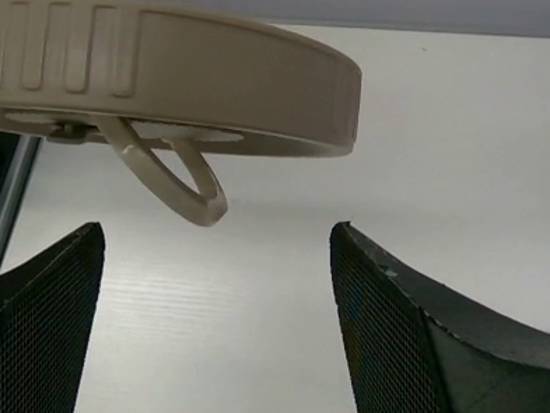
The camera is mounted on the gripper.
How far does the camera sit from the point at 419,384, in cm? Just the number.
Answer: 9.0
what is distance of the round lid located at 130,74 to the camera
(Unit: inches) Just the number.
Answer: 3.6
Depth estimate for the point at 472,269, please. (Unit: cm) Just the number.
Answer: 48.9
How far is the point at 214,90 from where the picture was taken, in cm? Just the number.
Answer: 9.8
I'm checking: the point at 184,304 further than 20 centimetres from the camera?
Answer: Yes
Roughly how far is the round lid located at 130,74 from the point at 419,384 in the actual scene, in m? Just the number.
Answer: 0.069
